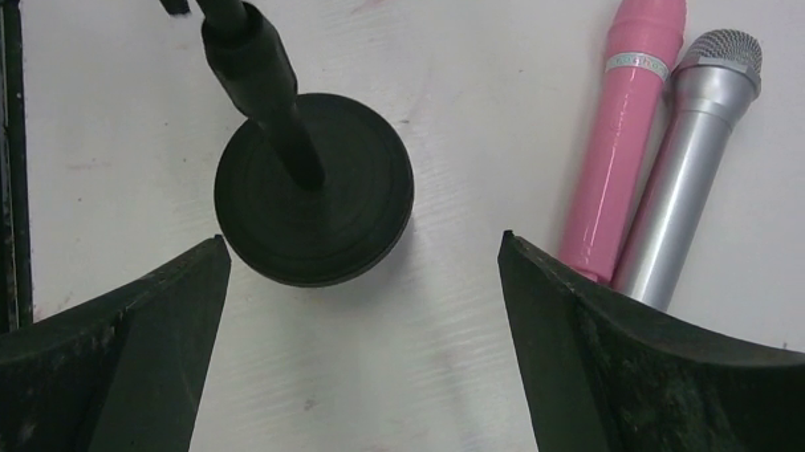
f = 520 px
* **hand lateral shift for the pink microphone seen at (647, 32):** Right by 17.3 cm.
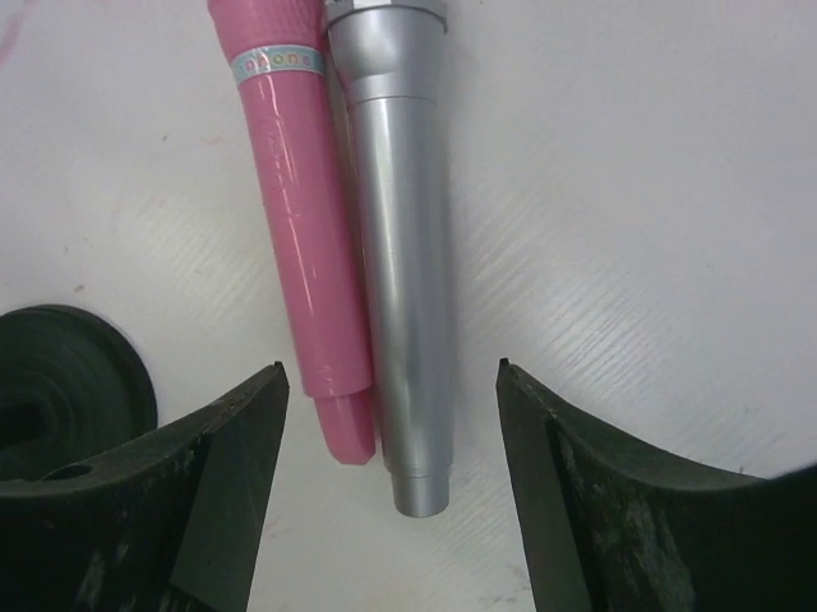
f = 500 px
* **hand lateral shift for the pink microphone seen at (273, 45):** Left by 4.5 cm.
